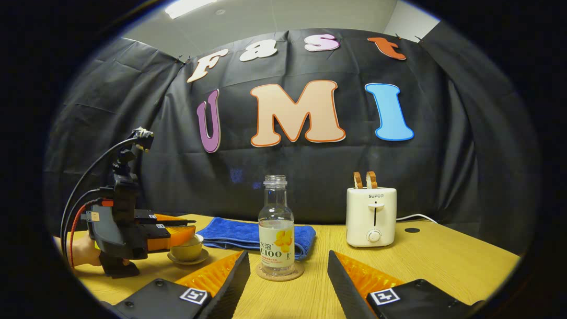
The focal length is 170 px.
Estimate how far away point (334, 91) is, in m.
0.576
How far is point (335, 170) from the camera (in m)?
0.600
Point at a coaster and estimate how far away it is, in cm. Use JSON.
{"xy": [296, 271], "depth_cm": 28.5}
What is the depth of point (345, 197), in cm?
60.1
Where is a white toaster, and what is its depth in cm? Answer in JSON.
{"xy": [370, 202], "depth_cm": 35.9}
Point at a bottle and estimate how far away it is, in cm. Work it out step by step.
Pixel: (275, 217)
Endpoints: (259, 225), (293, 224)
Span in pixels = √((293 - 259)² + (225 - 224)²) = 34 px
True span ≈ 5.7 cm
Distance = focal length × true span / span in pixels = 170 × 5.7 / 34 = 28.5 cm
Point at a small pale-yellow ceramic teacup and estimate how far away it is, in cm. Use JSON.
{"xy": [186, 251], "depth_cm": 25.5}
